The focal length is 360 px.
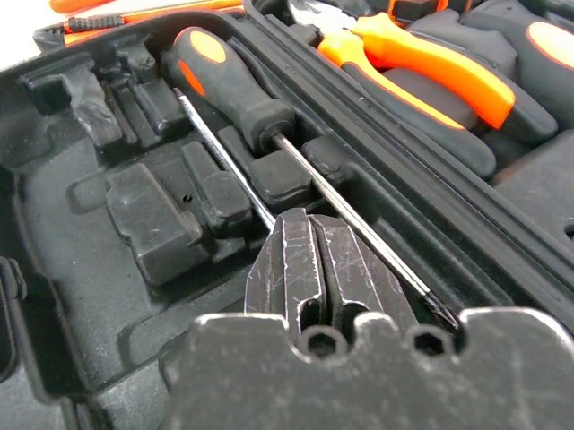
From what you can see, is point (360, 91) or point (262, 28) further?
point (262, 28)

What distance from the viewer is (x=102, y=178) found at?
156 millimetres

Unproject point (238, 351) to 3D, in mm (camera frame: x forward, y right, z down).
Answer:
(44, -6, 17)

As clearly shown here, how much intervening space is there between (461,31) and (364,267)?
154 millimetres

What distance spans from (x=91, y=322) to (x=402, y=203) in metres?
0.112

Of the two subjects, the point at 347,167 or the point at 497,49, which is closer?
the point at 347,167

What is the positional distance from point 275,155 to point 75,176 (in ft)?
0.307

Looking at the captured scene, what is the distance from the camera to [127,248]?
0.134m

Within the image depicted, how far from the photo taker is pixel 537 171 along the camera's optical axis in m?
0.121

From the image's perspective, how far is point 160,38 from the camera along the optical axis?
18.9 centimetres

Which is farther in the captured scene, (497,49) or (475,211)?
(497,49)

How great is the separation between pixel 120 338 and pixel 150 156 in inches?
3.27

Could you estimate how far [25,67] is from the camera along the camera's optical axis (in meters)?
0.168

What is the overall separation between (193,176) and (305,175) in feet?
0.146

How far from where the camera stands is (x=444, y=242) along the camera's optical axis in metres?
0.110

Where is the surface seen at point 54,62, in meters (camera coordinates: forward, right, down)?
(0.173, -0.114, -0.075)

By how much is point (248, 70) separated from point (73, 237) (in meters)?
0.106

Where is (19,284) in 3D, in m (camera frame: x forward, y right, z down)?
(0.109, -0.083, 0.022)

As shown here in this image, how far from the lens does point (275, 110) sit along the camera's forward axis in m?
0.142

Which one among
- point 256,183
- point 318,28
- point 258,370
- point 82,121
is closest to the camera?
point 258,370

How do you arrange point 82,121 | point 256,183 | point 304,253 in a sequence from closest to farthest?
point 304,253, point 256,183, point 82,121

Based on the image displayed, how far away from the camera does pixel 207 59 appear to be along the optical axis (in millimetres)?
164

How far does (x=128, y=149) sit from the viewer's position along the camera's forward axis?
0.158 m
